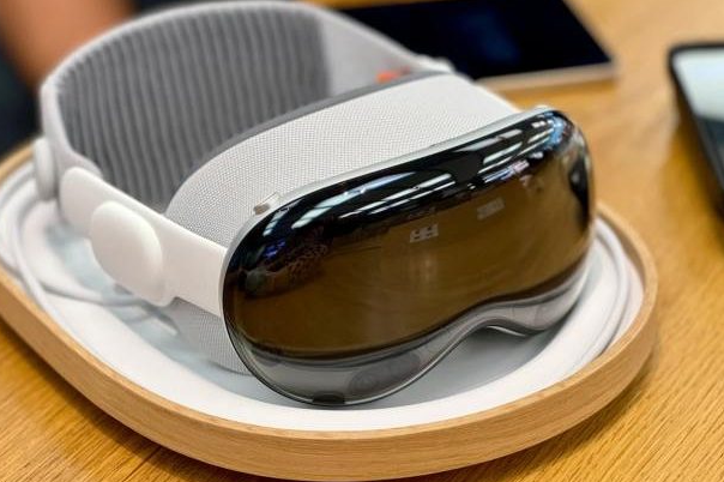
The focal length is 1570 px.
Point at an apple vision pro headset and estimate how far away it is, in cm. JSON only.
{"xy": [312, 196], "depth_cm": 64.1}
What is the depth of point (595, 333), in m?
0.714
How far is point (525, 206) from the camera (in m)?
0.679
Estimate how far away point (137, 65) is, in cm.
82.0
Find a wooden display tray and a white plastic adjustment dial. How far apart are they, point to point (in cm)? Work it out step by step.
Wooden display tray: at (324, 446), depth ≈ 65.2 cm
White plastic adjustment dial: at (128, 251), depth ≈ 69.6 cm
Gap across the image ≈ 11.8 cm
Depth gap = 69.6 - 65.2 = 4.4 cm
Straight-line distance = √(gap across the image² + depth gap²) = √(11.8² + 4.4²) = 12.6 cm
